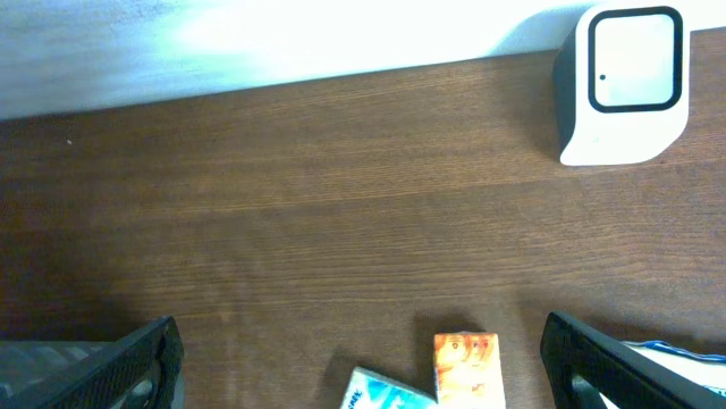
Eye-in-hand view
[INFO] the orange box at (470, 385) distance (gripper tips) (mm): 249
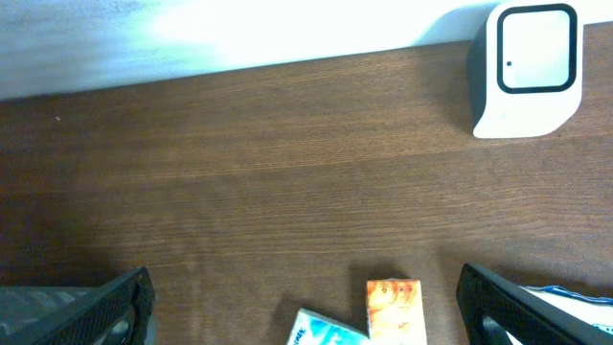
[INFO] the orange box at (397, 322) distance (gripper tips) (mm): 248
